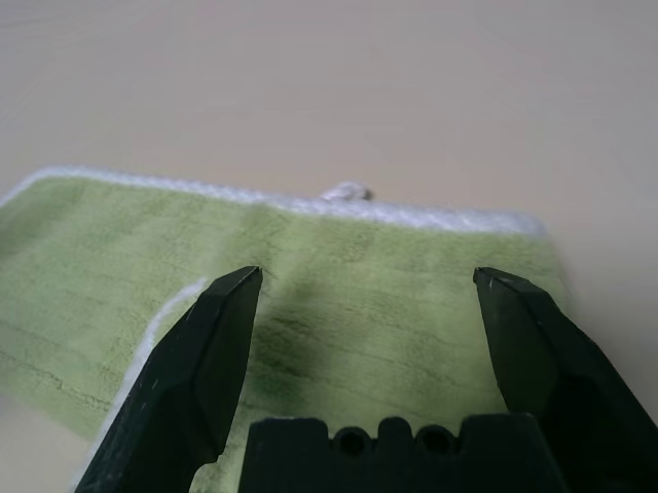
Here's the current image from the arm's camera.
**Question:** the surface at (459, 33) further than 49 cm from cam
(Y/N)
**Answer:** N

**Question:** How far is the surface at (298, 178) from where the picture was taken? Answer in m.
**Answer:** ~0.213 m

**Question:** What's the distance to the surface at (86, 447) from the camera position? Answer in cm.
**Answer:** ~17.2 cm

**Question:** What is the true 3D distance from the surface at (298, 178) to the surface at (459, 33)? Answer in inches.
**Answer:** ~5.2 in

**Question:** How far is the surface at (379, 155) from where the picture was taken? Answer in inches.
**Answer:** ~8.1 in

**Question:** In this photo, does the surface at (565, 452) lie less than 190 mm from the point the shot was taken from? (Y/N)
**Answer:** Y

